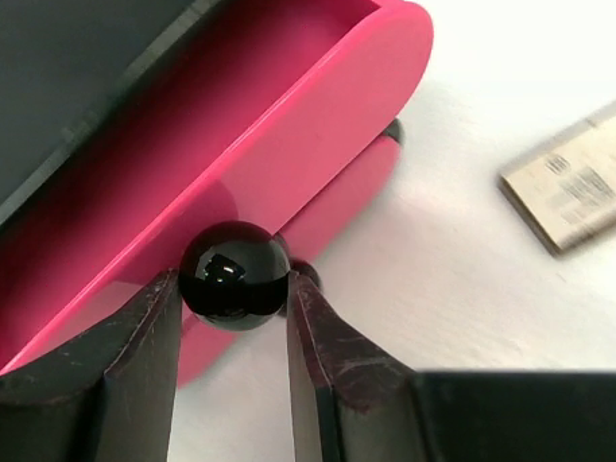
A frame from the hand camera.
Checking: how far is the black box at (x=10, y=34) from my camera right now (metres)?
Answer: 0.158
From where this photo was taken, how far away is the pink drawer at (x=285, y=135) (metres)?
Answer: 0.146
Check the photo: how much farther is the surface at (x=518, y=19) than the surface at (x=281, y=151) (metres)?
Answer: 0.167
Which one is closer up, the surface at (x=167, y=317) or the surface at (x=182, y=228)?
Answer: surface at (x=167, y=317)
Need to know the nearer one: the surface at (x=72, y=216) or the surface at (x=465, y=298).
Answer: surface at (x=72, y=216)
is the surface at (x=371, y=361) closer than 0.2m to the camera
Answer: yes
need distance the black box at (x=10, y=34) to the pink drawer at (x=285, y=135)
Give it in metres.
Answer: 0.096
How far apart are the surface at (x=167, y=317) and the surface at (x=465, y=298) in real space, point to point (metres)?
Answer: 0.194
